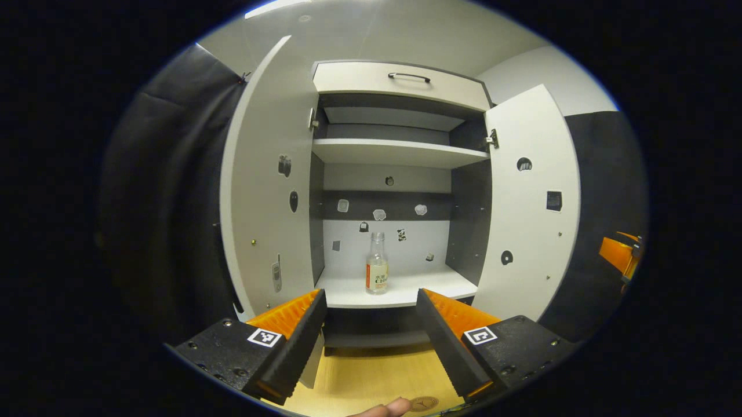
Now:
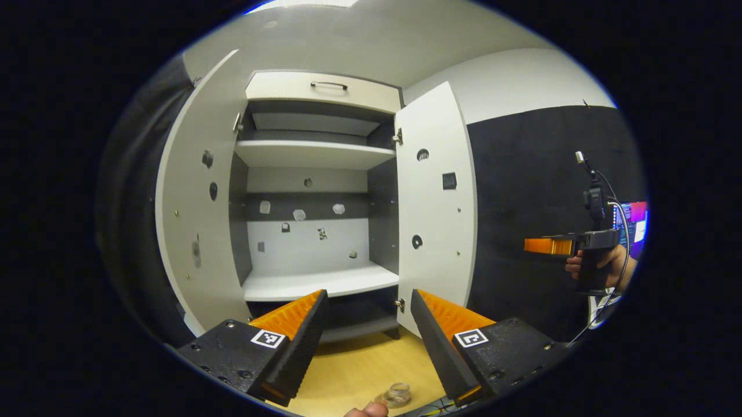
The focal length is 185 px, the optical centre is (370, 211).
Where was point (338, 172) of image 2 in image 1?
[421, 171]
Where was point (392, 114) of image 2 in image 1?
[481, 112]
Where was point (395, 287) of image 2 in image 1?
[470, 298]
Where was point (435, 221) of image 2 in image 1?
[530, 241]
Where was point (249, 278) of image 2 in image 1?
[321, 279]
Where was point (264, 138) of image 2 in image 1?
[341, 135]
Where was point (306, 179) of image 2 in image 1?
[387, 177]
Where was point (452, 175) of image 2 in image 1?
[558, 194]
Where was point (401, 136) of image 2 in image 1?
[496, 139]
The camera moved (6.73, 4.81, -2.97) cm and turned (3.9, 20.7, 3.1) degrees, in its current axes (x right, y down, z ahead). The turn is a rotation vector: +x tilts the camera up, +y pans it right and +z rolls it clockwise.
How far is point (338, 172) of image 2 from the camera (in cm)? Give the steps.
Same point in image 1: (421, 171)
Lens distortion: too large to triangulate
Depth by eye ≈ 72.4 cm
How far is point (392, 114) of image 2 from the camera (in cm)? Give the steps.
Same point in image 1: (481, 112)
Lens distortion: too large to triangulate
Depth by eye ≈ 52.0 cm
